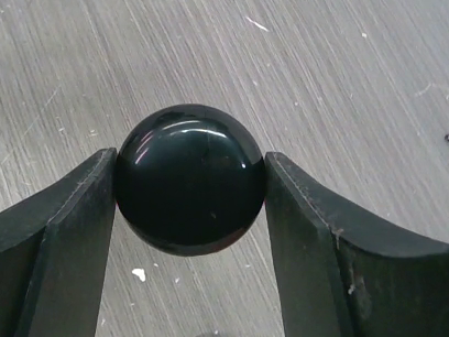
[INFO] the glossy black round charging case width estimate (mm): 47
